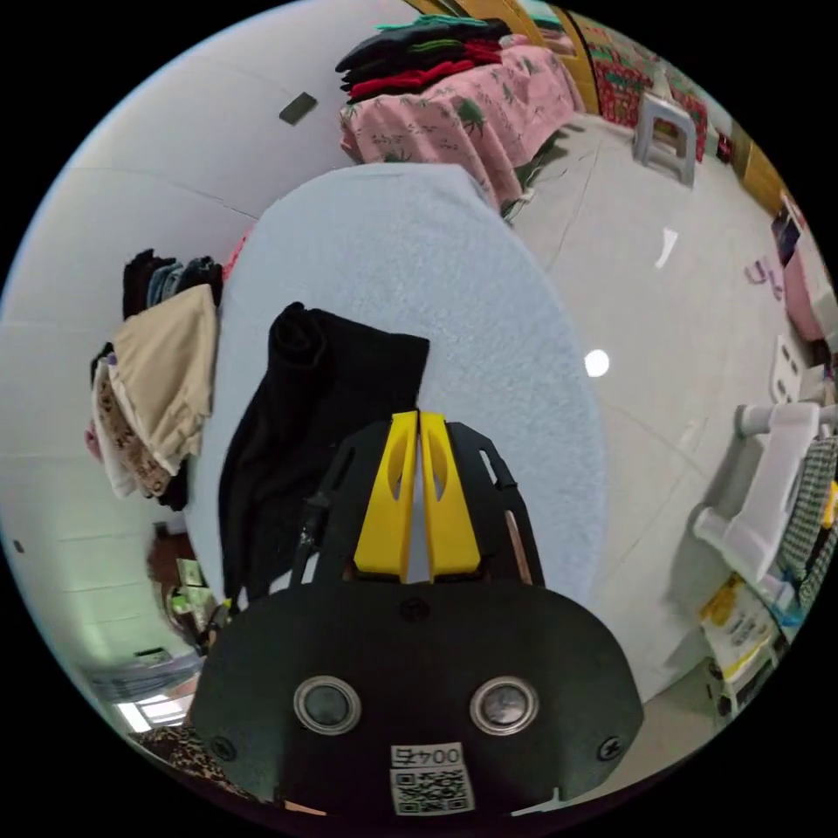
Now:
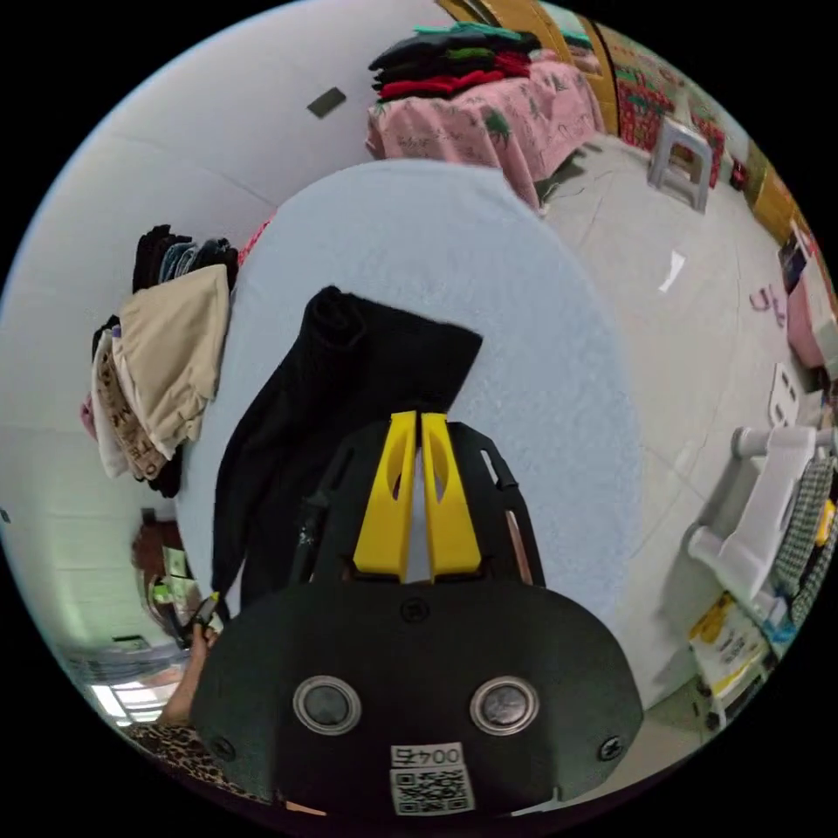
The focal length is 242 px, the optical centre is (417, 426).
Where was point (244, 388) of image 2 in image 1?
[236, 402]
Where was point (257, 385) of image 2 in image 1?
[247, 400]
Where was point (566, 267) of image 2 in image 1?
[520, 265]
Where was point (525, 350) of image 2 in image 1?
[478, 357]
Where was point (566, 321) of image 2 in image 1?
[519, 323]
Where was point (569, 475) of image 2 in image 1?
[526, 480]
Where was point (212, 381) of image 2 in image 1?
[206, 397]
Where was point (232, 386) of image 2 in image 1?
[225, 401]
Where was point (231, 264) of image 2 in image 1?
[215, 281]
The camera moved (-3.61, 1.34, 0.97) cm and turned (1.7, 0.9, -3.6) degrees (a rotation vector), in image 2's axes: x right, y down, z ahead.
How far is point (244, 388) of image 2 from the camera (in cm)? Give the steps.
Match in image 1: (236, 402)
Lens distortion: too large to triangulate
Estimated depth ~ 37.5 cm
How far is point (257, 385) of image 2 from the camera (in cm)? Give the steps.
Match in image 1: (247, 400)
Lens distortion: too large to triangulate
Estimated depth ~ 35.0 cm
